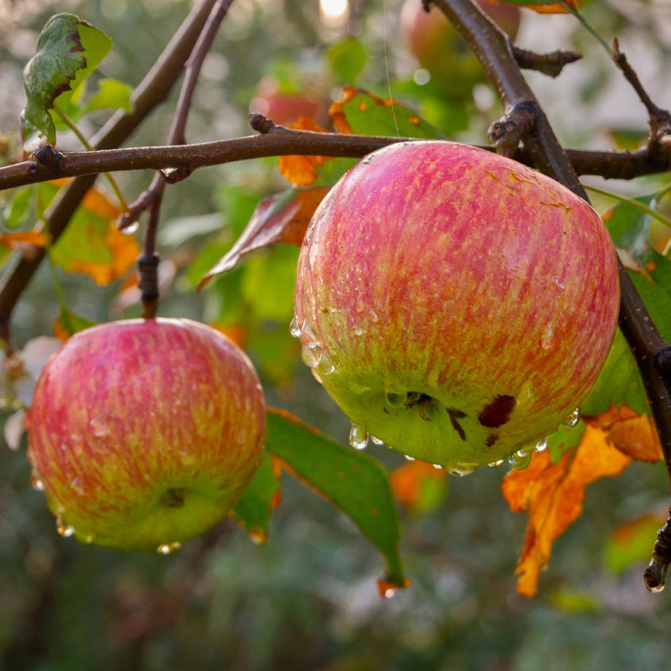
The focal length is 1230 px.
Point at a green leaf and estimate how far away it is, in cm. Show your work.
Position in the image: (340, 481)
Endpoints: (269, 408), (405, 583)
Size in pixels = sqrt((405 - 269)^2 + (583 - 408)^2) = 222 px
True size ≈ 6.8 cm
Distance = focal length * true size / size in pixels = 1230 * 6.8 / 222 = 37.7 cm
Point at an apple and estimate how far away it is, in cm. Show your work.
Position in the image: (454, 301)
Endpoints: (343, 176), (562, 421)
Size in pixels = sqrt((562 - 343)^2 + (421 - 176)^2) = 329 px
True size ≈ 7.1 cm
Distance = focal length * true size / size in pixels = 1230 * 7.1 / 329 = 26.5 cm
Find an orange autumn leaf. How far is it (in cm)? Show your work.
Position in the image: (556, 497)
Endpoints: (517, 590), (600, 429)
Size in pixels = sqrt((600 - 517)^2 + (590 - 429)^2) = 181 px
True size ≈ 5.1 cm
Distance = focal length * true size / size in pixels = 1230 * 5.1 / 181 = 34.7 cm
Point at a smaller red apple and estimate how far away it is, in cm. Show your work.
Position in the image: (145, 432)
Endpoints: (51, 507), (243, 354)
Size in pixels = sqrt((243 - 51)^2 + (507 - 354)^2) = 246 px
True size ≈ 6.5 cm
Distance = focal length * true size / size in pixels = 1230 * 6.5 / 246 = 32.5 cm
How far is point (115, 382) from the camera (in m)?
0.32
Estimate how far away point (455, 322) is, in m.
0.26
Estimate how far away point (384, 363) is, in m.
0.26
